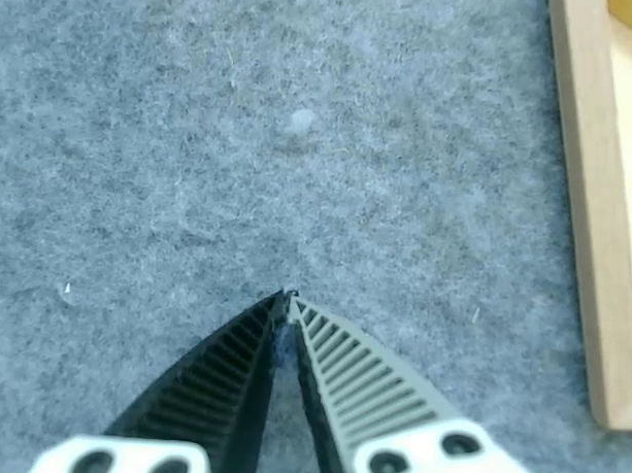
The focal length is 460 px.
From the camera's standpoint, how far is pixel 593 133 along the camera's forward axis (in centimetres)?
11.8

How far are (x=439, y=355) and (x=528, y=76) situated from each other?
0.08 m

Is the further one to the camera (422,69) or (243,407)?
(422,69)

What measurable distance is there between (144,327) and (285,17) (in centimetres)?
10.1

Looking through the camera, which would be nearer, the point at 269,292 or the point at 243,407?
the point at 243,407

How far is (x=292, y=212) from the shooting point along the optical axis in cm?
13.5

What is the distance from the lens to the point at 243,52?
139mm

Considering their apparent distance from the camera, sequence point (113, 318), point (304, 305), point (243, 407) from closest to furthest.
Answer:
point (243, 407), point (304, 305), point (113, 318)

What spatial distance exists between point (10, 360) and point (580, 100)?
0.589ft

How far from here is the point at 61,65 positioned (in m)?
0.15

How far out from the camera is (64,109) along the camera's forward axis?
0.479ft

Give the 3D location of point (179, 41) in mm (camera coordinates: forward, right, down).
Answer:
(142, -41, -59)

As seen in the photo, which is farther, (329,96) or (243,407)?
(329,96)

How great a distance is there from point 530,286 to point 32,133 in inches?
6.13

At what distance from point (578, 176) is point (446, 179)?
3.2 cm

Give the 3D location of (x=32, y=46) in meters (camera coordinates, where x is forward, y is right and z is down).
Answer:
(0.148, -0.091, -0.061)

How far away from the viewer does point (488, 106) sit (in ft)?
0.43

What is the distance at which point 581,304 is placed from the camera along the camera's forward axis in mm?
120

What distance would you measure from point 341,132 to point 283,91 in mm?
21

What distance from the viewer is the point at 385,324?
5.15 inches

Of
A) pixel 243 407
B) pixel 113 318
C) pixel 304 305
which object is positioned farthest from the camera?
pixel 113 318

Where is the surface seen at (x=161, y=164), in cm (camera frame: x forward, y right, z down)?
(14.1, -4.7, -2.2)

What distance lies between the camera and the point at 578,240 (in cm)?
12.1
